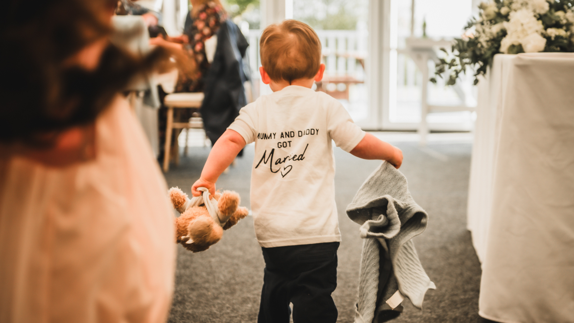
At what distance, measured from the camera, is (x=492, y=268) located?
121 centimetres

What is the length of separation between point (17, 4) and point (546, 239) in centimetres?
121

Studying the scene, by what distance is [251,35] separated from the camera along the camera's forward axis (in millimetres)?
5977

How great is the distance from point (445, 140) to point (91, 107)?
447cm

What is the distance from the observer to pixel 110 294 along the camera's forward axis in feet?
1.52

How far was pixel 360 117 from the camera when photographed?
17.8ft

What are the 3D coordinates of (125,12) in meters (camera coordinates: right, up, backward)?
(-0.77, 0.71, -2.21)

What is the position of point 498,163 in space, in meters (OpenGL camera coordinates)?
(0.55, -0.01, -1.20)

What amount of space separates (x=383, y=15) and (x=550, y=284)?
4175 millimetres

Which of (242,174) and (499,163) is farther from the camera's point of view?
(242,174)

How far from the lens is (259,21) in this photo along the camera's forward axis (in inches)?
226

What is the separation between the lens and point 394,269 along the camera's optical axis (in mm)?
1028

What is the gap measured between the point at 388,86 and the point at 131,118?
4710 mm

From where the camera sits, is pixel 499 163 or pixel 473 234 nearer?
pixel 499 163

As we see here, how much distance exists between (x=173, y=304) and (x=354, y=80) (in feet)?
16.2

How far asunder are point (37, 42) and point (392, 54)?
4.84m

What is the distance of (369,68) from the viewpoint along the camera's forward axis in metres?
4.98

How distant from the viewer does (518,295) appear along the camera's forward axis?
1191 mm

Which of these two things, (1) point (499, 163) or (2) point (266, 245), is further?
(1) point (499, 163)

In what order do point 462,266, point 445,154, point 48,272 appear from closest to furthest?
point 48,272 → point 462,266 → point 445,154

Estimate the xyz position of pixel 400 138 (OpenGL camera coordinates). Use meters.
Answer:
(1.13, 0.22, -4.59)

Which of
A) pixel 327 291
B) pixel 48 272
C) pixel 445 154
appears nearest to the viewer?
pixel 48 272

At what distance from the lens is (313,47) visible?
38.1 inches
